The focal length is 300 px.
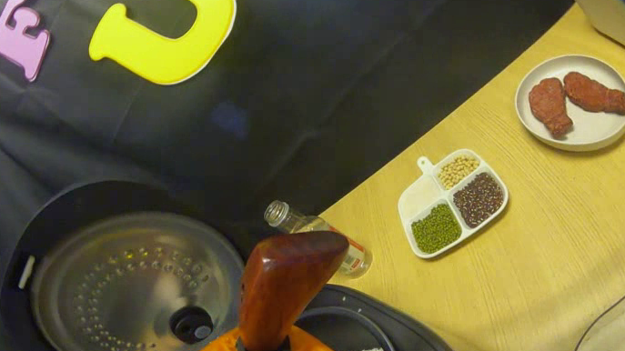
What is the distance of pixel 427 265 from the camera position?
1.278ft

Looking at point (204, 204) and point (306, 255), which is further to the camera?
point (204, 204)

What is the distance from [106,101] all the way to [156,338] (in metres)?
0.636

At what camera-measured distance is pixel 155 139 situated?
23.96 inches

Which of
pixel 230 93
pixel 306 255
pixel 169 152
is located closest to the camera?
pixel 306 255

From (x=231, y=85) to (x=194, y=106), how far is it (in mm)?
99

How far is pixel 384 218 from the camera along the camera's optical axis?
53.3 cm

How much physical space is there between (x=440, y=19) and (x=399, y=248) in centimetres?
49.8

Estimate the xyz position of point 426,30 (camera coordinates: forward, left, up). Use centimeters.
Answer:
(47.6, -23.3, 32.4)

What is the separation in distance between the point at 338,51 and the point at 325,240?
0.516 metres

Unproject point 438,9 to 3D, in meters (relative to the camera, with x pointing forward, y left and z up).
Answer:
(0.448, -0.263, 0.373)

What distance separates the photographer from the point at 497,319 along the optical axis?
24.5 centimetres

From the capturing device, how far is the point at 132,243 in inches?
6.57

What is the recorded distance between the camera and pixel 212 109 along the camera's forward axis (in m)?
0.577

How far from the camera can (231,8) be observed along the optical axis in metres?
0.455

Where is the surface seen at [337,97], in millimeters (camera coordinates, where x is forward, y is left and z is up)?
(564, -52, 176)

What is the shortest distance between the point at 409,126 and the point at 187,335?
0.569m

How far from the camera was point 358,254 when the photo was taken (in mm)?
470

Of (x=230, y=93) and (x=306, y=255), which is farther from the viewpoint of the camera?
(x=230, y=93)

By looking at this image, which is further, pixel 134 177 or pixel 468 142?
pixel 134 177

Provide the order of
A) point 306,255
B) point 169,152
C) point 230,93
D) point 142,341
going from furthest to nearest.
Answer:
point 169,152 → point 230,93 → point 142,341 → point 306,255

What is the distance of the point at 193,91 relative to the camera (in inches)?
21.78

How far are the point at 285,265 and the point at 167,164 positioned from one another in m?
0.655
